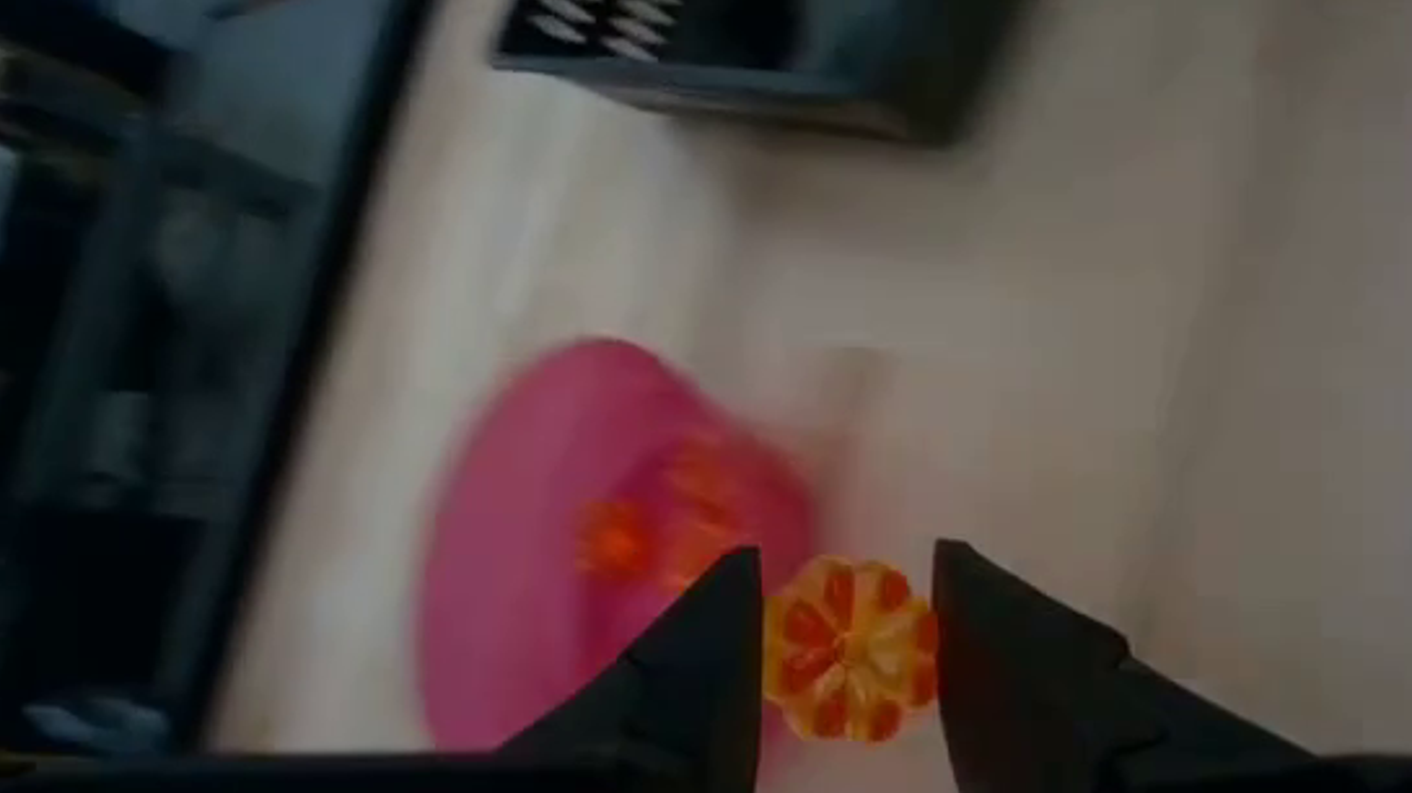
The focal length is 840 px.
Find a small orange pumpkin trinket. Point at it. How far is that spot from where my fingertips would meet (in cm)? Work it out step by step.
Where the fingertips would meet: at (866, 596), depth ≈ 11.0 cm
Small orange pumpkin trinket: at (845, 651), depth ≈ 9.9 cm
Ahead = object depth − fingertip depth = 9.9 − 11.0 = -1.1 cm
Right of the fingertips ≈ -0.3 cm
Down from the fingertips ≈ 0.5 cm
Distance = √(ahead² + right² + down²) = √((-1.1)² + (-0.3)² + 0.5²) = 1.2 cm
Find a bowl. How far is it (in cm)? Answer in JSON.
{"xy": [576, 584], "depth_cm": 24.6}
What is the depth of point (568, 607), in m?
0.25
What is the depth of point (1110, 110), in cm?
18.8
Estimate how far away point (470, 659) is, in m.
0.23
